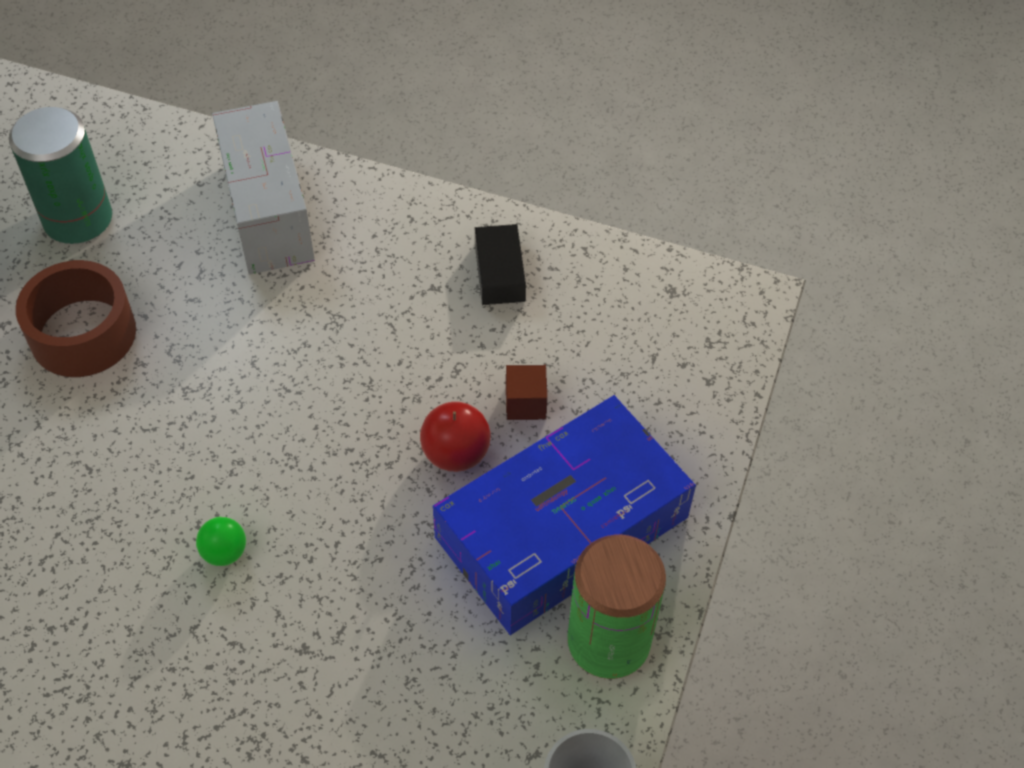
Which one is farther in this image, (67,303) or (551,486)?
(67,303)

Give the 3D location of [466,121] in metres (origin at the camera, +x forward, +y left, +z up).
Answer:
(2.465, 0.080, 0.459)

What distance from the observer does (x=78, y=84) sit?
1.453 meters

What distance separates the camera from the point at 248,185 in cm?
128.0

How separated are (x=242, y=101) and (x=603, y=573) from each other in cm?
168.8

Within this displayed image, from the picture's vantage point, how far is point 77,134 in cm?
124.8

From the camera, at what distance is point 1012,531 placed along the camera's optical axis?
6.652 feet

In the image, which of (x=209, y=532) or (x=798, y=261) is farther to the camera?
(x=798, y=261)

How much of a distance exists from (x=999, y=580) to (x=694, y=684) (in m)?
0.468

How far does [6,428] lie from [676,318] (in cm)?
60.1

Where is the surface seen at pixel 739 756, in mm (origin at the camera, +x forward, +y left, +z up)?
(1837, -296, -485)

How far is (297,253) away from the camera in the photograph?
1.311 meters

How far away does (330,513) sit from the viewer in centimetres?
117.8

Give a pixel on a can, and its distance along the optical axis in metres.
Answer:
[615,605], 1.002 metres

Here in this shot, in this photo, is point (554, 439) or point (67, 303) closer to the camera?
point (554, 439)

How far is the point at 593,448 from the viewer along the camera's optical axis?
1.151 m

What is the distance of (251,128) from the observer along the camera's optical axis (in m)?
1.320

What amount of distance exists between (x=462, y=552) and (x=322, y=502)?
14.2 centimetres
